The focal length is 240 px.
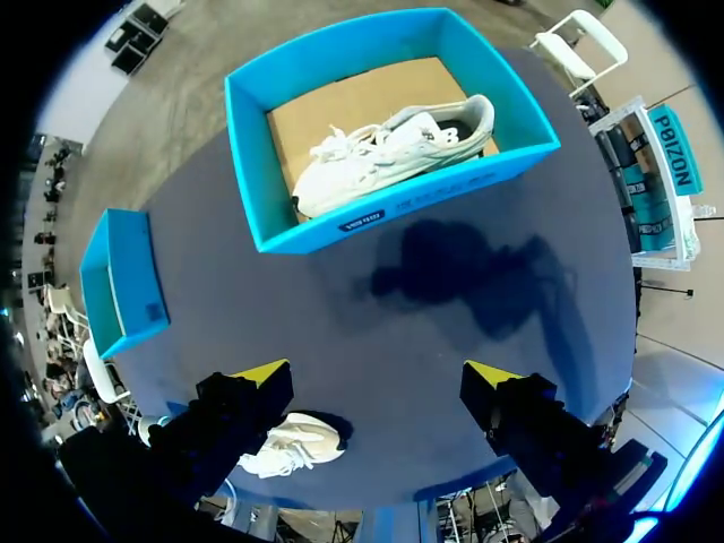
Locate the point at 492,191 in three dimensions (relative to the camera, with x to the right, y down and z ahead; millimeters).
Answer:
(184, -139, 333)

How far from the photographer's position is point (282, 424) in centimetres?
36.1

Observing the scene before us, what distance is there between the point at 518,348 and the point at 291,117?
0.577m

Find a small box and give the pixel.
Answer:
[125,282]

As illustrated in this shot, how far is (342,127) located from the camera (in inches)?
13.20

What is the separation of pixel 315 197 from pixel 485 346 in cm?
34.5

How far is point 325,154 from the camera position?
0.250m

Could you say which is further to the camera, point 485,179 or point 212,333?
point 212,333

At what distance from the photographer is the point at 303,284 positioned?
0.364m

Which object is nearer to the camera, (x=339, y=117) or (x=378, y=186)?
(x=378, y=186)

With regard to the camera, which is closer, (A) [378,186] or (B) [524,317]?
(A) [378,186]

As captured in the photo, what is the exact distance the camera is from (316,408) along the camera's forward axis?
384mm

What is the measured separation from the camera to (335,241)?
34.6 cm

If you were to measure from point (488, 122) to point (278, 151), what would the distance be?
329 mm

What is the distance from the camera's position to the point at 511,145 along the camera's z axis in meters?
0.283

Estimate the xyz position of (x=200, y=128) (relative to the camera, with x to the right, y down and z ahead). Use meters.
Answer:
(-0.417, -0.353, 0.358)

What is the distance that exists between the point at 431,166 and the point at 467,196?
10.3 centimetres

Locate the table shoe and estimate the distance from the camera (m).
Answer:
[291,445], 0.313 m

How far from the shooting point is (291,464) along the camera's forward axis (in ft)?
0.996
